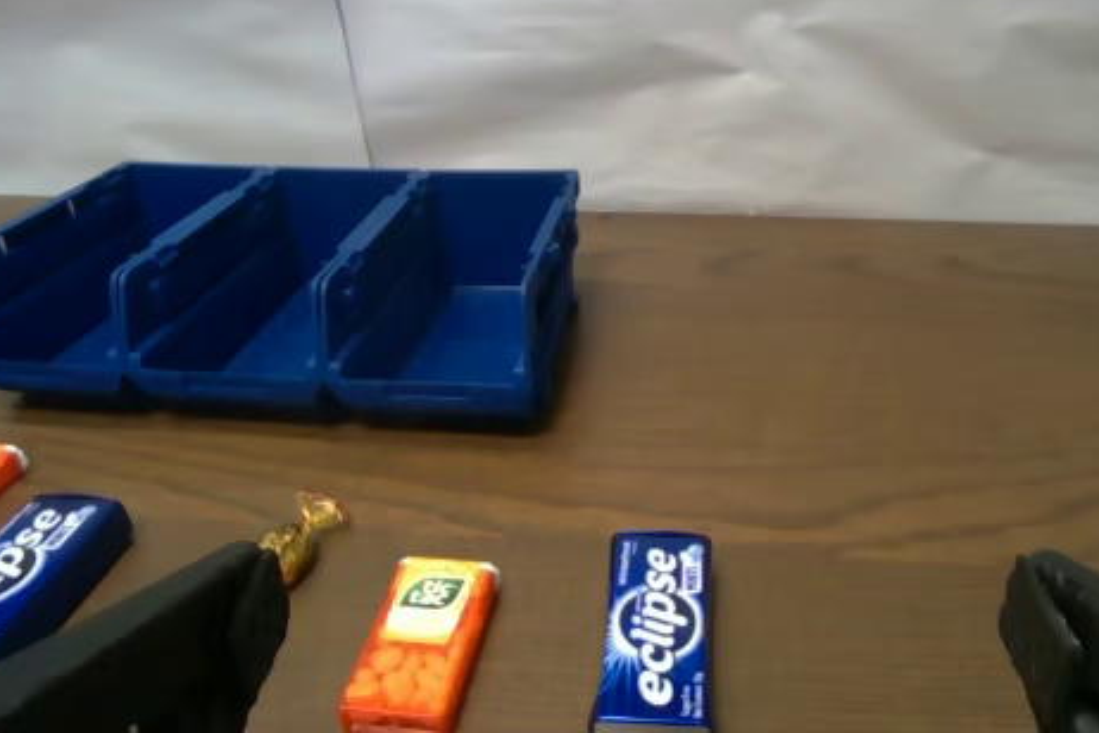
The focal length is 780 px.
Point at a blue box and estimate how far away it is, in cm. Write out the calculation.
Location: (655, 627)
Edge pixels: (607, 631), (710, 631)
Apparent size = 710 − 607 = 103 px
Physical size ≈ 3.4 cm
Depth = focal length × physical size ÷ apparent size = 780 × 3.4 ÷ 103 = 25.7 cm
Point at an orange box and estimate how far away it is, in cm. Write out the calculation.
Location: (422, 643)
Edge pixels: (371, 632), (473, 666)
Apparent size = √((473 − 371)² + (666 − 632)²) = 108 px
Physical size ≈ 3.8 cm
Depth = focal length × physical size ÷ apparent size = 780 × 3.8 ÷ 108 = 27.4 cm
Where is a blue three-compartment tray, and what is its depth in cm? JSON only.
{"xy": [250, 293], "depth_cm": 46.2}
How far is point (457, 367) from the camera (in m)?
0.435
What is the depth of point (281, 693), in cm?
26.7
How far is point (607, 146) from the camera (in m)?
0.602
